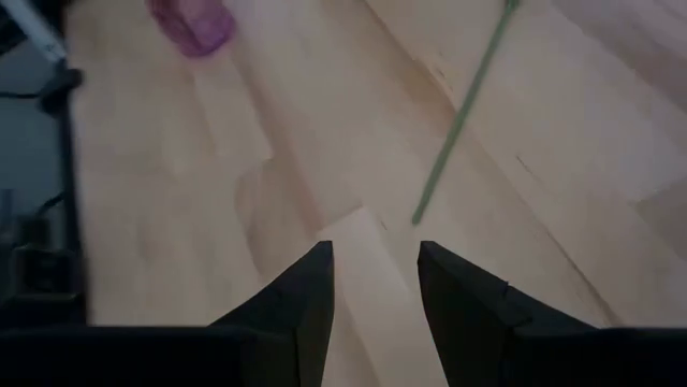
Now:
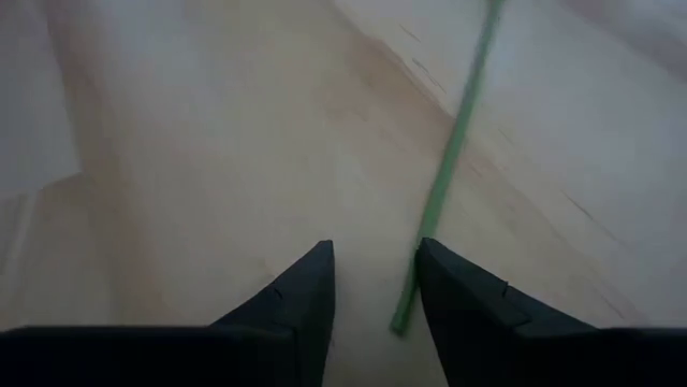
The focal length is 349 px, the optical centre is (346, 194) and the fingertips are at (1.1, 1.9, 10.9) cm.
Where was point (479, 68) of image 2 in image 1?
[485, 66]
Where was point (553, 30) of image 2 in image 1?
[548, 30]
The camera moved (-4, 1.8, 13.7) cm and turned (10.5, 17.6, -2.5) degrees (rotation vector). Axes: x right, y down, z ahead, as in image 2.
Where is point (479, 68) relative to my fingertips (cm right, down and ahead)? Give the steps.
Same point in image 1: (485, 66)
Lens distortion: small
Without the rotation = (485, 66) rotated by (-10.5, -17.6, 2.5) degrees = (371, 144)
Disparity in x = 371 - 479 = -108 px
Pixels from centre = 371 - 346 = 25 px
Depth = (focal length * move right - pixels from centre * move ahead) / disparity = (349 * (-4) - 25 * 13.7) / (-108) = (-1396 - 342.5) / (-108) = -1738.5 / (-108) = 16.1 cm
Right of the camera = (x - centre x) * depth / focal length = (479 - 346) * 16.1 / 349 = 6.1 cm
Down from the camera = (y - centre y) * depth / focal length = (68 - 194) * 16.1 / 349 = -5.8 cm
From the fingertips = (right, down, depth) - fingertips = (6.1, -5.8, 16.1) - (1.1, 1.9, 10.9) = (5.0, -7.7, 5.2) cm
If I closed now, would that point be between the fingertips? no
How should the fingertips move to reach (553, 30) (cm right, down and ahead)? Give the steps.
Same point in image 1: (548, 30)
Lens distortion: small
Without the rotation = (548, 30) rotated by (-10.5, -17.6, 2.5) degrees = (420, 122)
Disparity in x = 420 - 553 = -133 px
Pixels from centre = 420 - 346 = 74 px
Depth = (focal length * move right - pixels from centre * move ahead) / disparity = (349 * (-4) - 74 * 13.7) / (-133) = (-1396 - 1013.8) / (-133) = -2409.8 / (-133) = 18.1 cm
Right of the camera ≈ 10.9 cm
Down from the camera ≈ -8.6 cm
From the fingertips = (right, down, depth) - fingertips = (10.9, -8.6, 18.1) - (1.1, 1.9, 10.9) = (9.8, -10.5, 7.2) cm
If I closed now, would that point be between the fingertips? no
